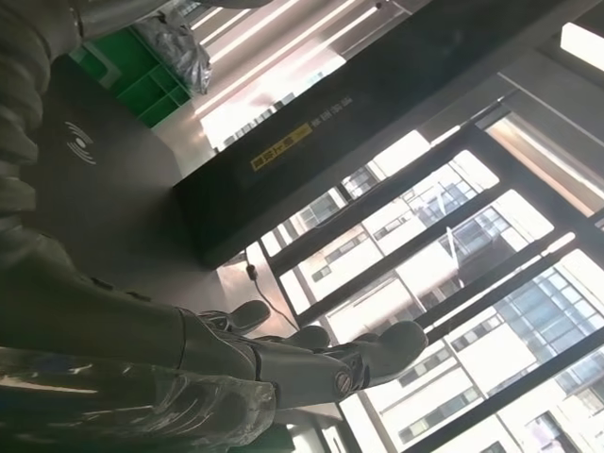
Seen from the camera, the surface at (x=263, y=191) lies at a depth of 49.5 cm.
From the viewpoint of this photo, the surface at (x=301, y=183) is 48.2 cm away.
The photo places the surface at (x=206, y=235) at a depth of 49.8 cm.
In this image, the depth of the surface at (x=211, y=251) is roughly 48.8 cm.
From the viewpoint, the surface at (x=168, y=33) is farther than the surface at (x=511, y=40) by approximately 14.8 cm.
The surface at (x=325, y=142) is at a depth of 49.7 cm.
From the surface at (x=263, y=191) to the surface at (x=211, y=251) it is 9.5 cm.
